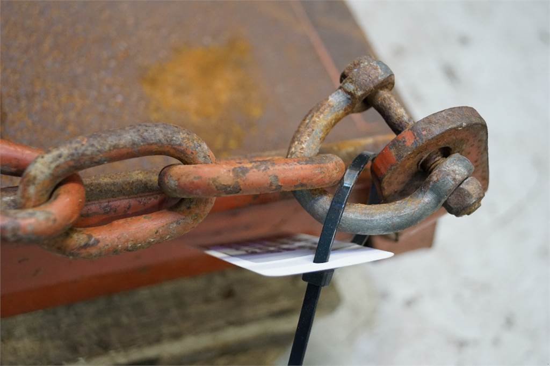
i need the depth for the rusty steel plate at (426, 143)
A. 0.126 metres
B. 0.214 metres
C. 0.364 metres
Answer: C
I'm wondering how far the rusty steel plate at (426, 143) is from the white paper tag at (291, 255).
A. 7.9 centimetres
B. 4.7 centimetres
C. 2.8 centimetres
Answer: A
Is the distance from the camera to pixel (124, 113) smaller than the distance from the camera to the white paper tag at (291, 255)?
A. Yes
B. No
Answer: B
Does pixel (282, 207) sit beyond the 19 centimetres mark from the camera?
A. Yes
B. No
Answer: A
